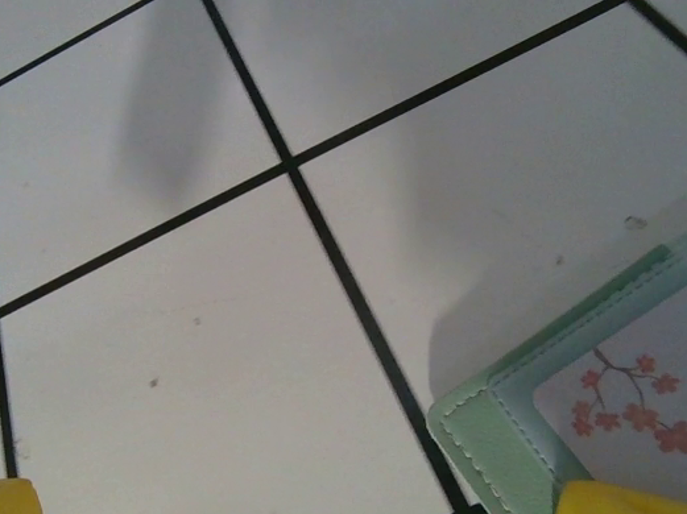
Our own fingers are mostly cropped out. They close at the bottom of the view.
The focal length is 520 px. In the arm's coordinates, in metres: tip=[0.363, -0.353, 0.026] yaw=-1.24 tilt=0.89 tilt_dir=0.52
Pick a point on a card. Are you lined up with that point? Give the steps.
Card: at (629, 406)
Spot straight below the gripper: (317, 512)
Gap right in the image: about 0.061 m
Gap up in the image: about 0.017 m
Image right, in the arm's axes = (cos(yaw), sin(yaw)) = (cos(-1.24), sin(-1.24)) = (0.325, -0.946)
Image up, in the arm's axes = (-sin(yaw), cos(yaw)) = (0.946, 0.325)
Move = gap right * image right + gap up * image up = 0.061 * (0.325, -0.946) + 0.017 * (0.946, 0.325) = (0.036, -0.052) m
New position = tip + move = (0.363, -0.353) + (0.036, -0.052) = (0.399, -0.405) m
Length of the move = sqrt(0.036^2 + (-0.052)^2) = 0.063 m
Lined up (within 0.02 m)? 0.063 >= 0.02, so no
